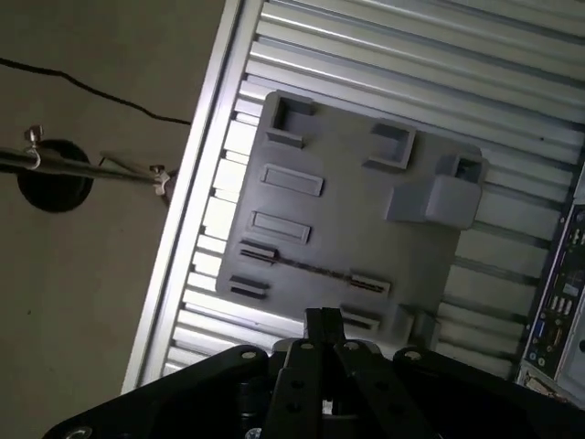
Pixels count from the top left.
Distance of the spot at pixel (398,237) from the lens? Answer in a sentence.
The distance between the lens and the spot at pixel (398,237) is 34.9 cm.
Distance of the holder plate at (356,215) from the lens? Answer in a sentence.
The distance between the lens and the holder plate at (356,215) is 34.8 cm.
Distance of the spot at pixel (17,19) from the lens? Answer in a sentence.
The distance between the lens and the spot at pixel (17,19) is 113.3 cm.
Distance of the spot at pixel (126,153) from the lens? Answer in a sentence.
The distance between the lens and the spot at pixel (126,153) is 113.1 cm.
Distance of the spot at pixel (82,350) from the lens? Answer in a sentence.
The distance between the lens and the spot at pixel (82,350) is 112.5 cm.
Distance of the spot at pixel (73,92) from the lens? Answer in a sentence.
The distance between the lens and the spot at pixel (73,92) is 113.2 cm.
